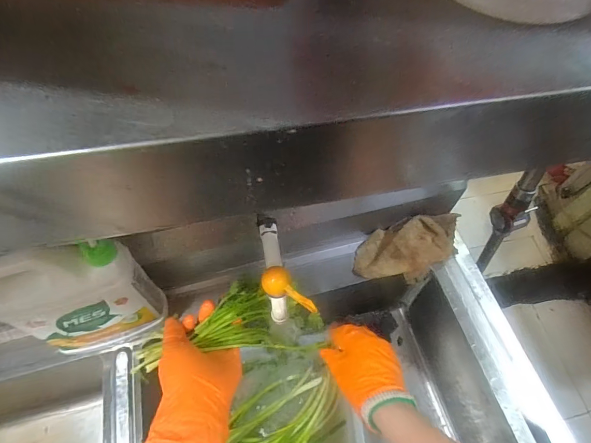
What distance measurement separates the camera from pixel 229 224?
0.555 m

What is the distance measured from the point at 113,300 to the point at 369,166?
1.357 feet

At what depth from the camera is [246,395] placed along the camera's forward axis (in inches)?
28.43

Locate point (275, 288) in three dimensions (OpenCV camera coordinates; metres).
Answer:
(-0.020, 0.072, 0.389)

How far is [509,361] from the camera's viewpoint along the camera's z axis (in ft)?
1.768

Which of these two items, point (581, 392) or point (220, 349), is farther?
point (581, 392)

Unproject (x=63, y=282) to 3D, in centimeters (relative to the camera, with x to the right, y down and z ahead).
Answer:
(-26.0, 6.9, 43.0)

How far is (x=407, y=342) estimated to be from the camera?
30.36 inches

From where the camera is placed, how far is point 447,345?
65.4 centimetres

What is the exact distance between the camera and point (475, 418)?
0.605 m

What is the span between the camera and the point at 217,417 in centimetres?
34.8

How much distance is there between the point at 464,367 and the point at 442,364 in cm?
8.9

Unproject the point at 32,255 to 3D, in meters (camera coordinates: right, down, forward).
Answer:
(-0.272, 0.035, 0.399)

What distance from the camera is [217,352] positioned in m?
0.424

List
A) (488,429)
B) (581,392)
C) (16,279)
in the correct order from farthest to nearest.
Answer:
(581,392) → (488,429) → (16,279)

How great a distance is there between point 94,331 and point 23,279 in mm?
135

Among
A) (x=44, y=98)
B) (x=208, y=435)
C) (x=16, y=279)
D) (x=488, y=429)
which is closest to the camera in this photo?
(x=44, y=98)

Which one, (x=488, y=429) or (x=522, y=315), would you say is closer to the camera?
(x=488, y=429)

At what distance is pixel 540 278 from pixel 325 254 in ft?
4.408

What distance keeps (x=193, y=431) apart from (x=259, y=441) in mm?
375

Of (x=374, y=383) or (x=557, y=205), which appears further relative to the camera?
(x=557, y=205)

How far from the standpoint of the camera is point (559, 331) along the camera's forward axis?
1302 millimetres

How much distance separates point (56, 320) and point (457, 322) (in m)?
0.573
